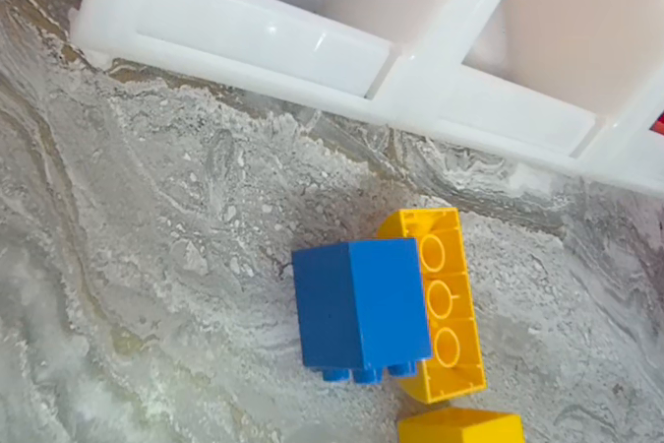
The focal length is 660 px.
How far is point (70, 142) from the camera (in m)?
0.206
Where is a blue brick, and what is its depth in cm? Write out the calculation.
Position in the image: (354, 282)
Endpoints: (299, 319), (425, 305)
Span in the image = √((425 - 299)² + (319 - 305)²) = 127 px
True span ≈ 4.3 cm
Distance = focal length × true span / span in the image = 660 × 4.3 / 127 = 22.3 cm
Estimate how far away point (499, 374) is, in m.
0.287
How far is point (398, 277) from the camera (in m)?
0.224
